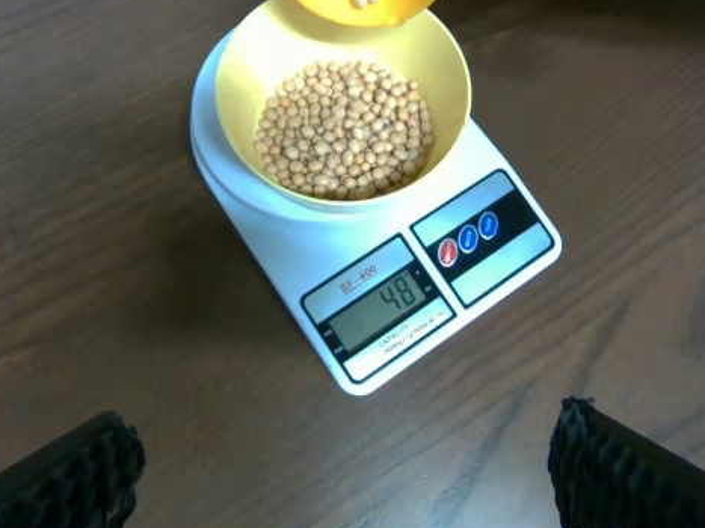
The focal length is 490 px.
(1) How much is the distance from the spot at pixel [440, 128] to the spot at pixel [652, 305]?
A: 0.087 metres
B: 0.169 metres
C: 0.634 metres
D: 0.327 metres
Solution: B
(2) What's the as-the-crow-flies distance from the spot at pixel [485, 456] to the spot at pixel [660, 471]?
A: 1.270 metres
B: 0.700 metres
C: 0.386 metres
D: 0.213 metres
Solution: D
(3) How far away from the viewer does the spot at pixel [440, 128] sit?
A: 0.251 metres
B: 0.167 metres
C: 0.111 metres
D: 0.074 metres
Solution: A
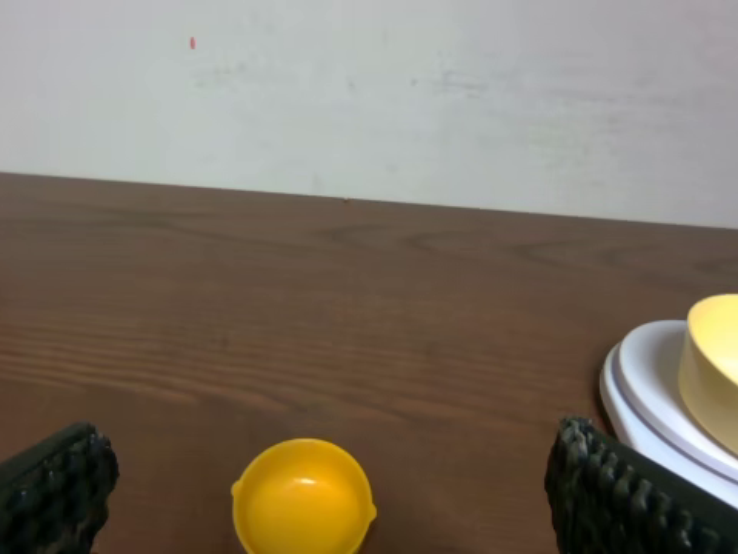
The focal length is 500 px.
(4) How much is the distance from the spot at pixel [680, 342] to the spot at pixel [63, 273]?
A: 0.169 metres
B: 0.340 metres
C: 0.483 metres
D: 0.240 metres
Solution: C
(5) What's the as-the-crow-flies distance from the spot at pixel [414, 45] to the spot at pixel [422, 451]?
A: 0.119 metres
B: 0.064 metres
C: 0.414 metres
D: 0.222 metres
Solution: C
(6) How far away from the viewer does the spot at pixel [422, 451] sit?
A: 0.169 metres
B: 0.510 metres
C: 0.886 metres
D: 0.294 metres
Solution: D
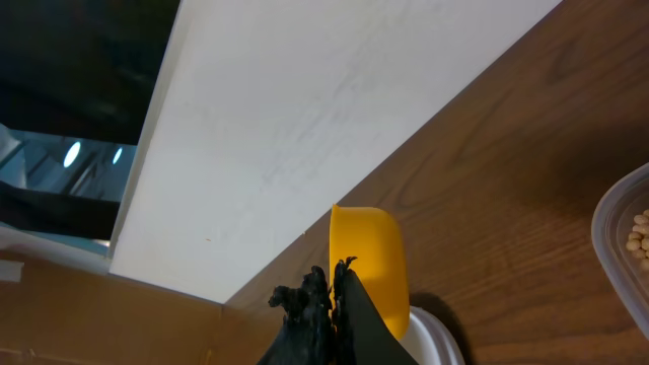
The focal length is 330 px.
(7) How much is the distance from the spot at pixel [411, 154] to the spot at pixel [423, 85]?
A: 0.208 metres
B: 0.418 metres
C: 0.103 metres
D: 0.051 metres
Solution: C
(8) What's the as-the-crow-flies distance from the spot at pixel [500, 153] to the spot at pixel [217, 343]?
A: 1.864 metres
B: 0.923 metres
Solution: B
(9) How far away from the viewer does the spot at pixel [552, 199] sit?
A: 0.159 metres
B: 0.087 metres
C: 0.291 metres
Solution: C
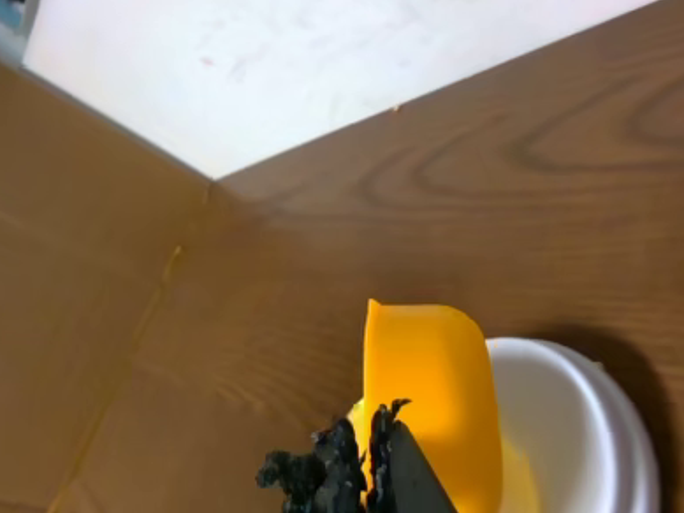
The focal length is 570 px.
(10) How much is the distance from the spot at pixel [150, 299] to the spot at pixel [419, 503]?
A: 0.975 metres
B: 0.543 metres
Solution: A
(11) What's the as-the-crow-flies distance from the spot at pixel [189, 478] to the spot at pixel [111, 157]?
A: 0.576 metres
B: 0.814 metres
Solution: A
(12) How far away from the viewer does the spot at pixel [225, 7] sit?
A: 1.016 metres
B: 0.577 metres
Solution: B
